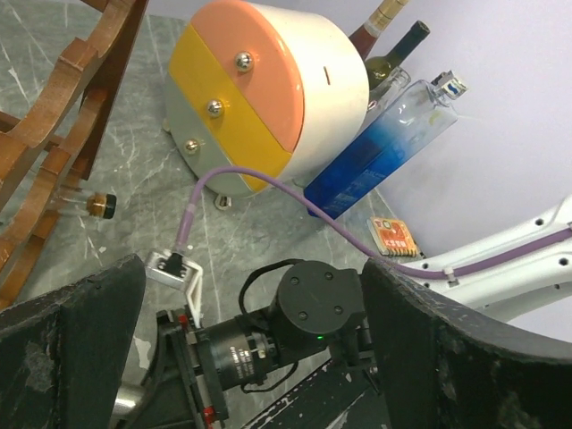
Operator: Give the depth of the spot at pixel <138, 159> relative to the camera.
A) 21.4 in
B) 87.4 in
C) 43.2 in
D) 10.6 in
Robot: A) 21.4 in
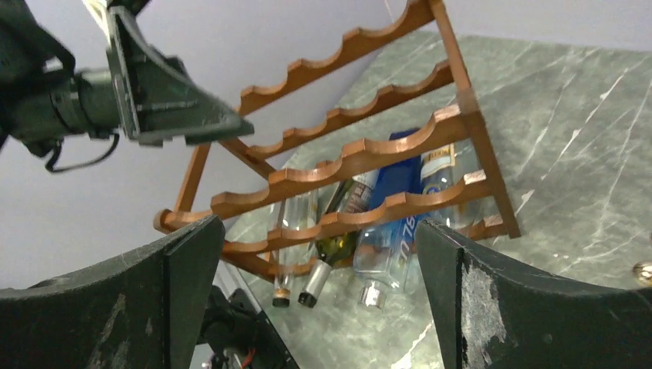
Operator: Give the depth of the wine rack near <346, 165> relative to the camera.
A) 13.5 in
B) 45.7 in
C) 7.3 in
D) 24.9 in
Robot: A) 13.5 in
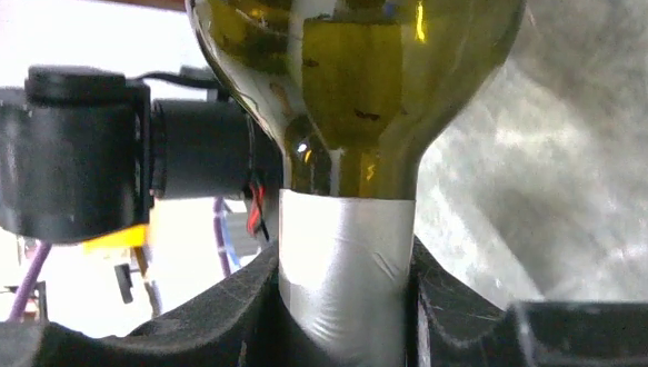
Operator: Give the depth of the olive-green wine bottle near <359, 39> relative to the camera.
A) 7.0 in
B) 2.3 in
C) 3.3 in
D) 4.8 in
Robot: C) 3.3 in
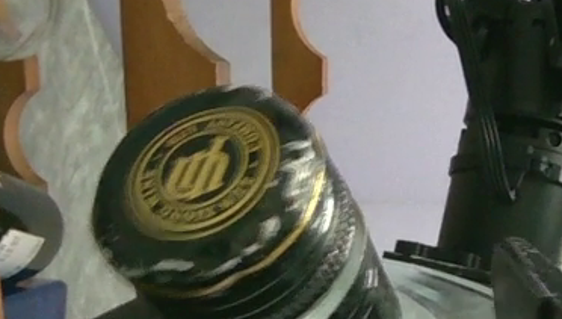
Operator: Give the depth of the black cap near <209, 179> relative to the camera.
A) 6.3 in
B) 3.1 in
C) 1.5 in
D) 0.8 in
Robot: B) 3.1 in
